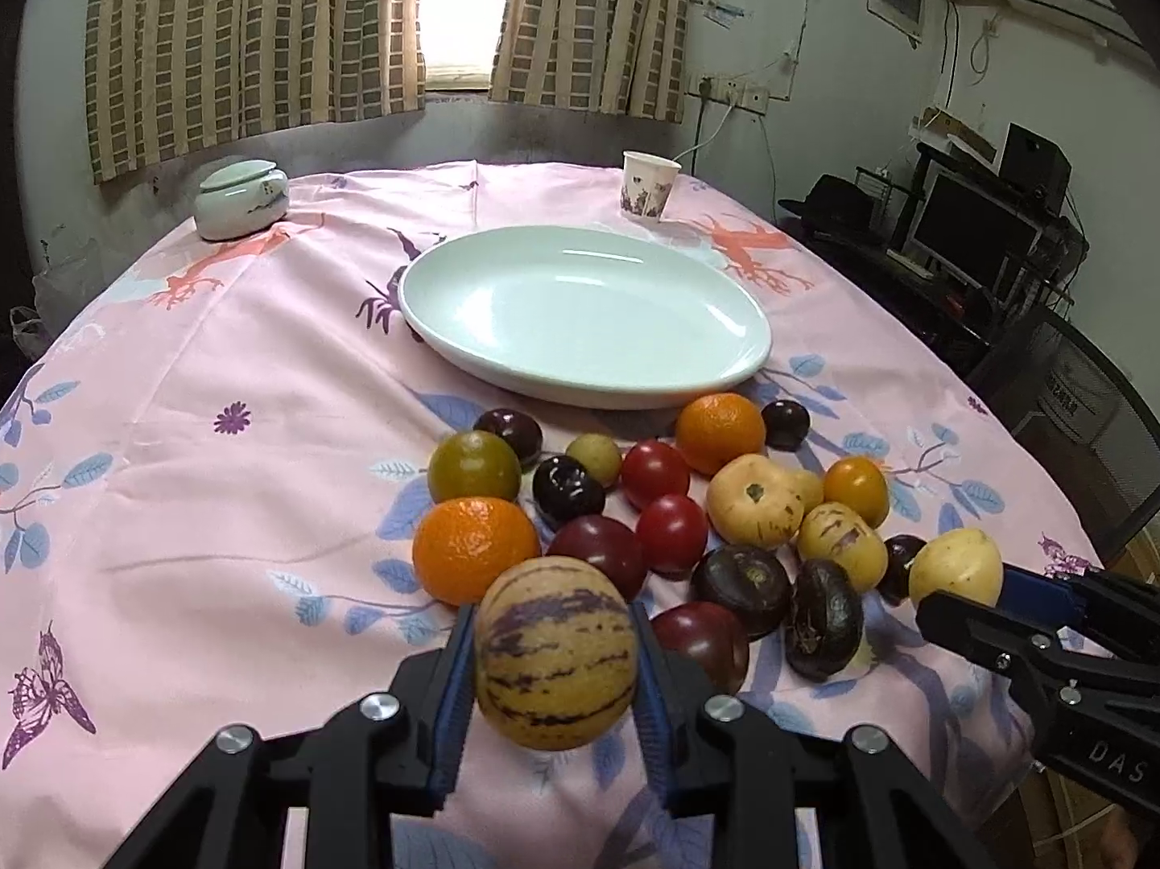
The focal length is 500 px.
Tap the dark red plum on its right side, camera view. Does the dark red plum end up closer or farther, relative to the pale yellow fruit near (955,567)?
farther
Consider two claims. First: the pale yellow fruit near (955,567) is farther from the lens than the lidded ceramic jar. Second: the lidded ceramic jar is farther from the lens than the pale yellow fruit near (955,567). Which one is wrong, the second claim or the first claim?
the first claim
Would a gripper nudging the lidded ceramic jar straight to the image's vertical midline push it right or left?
right
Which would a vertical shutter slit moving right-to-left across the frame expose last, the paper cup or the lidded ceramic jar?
the lidded ceramic jar
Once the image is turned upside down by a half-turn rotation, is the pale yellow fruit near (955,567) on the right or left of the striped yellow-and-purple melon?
left
